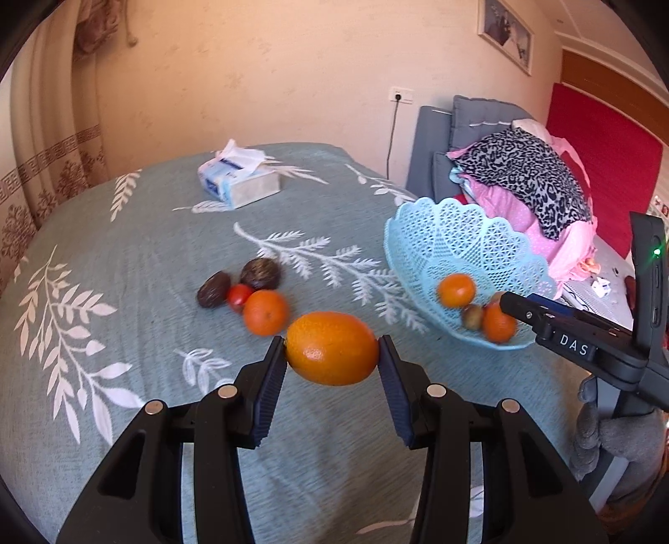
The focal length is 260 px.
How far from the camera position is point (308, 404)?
175mm

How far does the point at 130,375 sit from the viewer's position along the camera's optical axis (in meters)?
0.162

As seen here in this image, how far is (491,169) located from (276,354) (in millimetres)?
1564

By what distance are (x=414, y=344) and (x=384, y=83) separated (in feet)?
4.729

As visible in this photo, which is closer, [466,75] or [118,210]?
[118,210]

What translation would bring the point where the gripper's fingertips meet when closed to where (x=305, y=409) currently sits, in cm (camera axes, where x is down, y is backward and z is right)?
(6.3, -4.2, -1.9)

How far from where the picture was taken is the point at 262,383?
0.261 feet

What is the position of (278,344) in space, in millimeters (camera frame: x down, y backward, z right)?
(29, -105, -23)

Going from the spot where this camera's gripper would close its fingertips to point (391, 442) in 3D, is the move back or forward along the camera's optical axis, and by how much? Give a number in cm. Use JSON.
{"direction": "forward", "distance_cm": 2.3}

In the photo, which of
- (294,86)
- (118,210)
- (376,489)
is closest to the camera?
(376,489)

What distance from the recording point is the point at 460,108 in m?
1.149

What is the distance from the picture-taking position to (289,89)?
94.1 centimetres

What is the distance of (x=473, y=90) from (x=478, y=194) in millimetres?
979

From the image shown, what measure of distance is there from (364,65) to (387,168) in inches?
26.30

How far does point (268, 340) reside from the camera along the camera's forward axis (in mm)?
214

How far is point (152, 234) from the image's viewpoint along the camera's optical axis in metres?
0.300

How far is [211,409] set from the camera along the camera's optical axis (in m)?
0.063

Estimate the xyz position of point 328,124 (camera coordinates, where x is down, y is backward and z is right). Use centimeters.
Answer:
(-77.1, -114.7, -1.4)

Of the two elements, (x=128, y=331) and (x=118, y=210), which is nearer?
(x=128, y=331)

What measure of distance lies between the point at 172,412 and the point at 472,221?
36.8cm

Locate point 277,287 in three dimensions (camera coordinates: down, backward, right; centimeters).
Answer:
(1.1, -26.0, -5.6)

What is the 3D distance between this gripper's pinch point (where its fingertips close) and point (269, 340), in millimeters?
102

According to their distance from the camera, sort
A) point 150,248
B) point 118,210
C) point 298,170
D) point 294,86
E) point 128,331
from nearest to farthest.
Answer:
1. point 128,331
2. point 150,248
3. point 118,210
4. point 298,170
5. point 294,86

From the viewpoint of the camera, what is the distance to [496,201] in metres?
1.125

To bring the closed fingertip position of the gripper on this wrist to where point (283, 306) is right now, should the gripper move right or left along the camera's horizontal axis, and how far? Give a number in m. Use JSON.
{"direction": "left", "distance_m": 0.040}

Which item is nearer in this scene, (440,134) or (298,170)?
(298,170)

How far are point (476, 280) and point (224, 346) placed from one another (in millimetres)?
291
